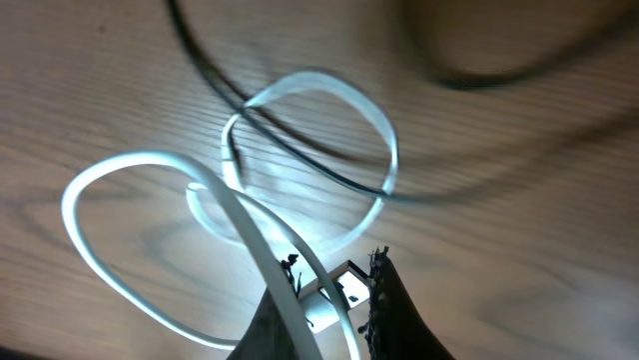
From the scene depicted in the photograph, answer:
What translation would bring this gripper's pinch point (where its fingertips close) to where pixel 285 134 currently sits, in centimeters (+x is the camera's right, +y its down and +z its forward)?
(-1.7, -5.9, 8.2)

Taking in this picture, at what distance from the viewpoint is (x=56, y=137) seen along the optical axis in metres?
0.192

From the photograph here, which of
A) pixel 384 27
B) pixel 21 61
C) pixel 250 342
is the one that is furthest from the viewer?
pixel 21 61

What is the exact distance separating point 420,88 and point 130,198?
0.608 feet

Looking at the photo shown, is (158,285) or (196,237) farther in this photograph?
(158,285)

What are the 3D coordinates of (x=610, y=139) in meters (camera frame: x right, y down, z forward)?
(0.148, -0.020, 0.161)

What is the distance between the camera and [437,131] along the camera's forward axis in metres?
0.168

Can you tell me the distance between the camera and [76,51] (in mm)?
169

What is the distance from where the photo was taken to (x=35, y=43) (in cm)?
16.9

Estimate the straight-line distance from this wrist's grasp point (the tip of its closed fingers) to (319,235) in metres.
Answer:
0.108

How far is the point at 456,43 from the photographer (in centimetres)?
15.0

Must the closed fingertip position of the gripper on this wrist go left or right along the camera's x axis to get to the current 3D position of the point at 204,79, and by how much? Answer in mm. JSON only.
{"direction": "left", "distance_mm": 58}

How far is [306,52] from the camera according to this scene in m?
0.158

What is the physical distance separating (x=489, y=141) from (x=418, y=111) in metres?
0.041

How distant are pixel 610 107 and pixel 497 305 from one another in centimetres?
13.3

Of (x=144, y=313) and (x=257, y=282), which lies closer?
(x=257, y=282)

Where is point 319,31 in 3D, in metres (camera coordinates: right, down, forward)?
(0.001, -0.070, 0.153)

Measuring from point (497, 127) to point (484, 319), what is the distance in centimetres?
13.5

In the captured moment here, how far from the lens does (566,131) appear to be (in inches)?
6.37

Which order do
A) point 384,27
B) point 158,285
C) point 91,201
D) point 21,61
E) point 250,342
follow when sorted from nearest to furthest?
point 250,342 < point 384,27 < point 21,61 < point 91,201 < point 158,285

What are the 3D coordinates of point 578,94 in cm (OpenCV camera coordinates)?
(12.6, -4.0, 15.4)

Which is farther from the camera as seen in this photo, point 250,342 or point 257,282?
point 257,282

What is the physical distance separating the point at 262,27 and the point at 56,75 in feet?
0.390

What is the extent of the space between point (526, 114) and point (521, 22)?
0.043 m

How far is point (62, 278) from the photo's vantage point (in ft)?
0.799

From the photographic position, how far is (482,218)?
0.187 metres

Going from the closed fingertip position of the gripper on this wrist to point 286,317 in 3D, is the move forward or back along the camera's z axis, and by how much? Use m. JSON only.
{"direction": "back", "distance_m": 0.027}
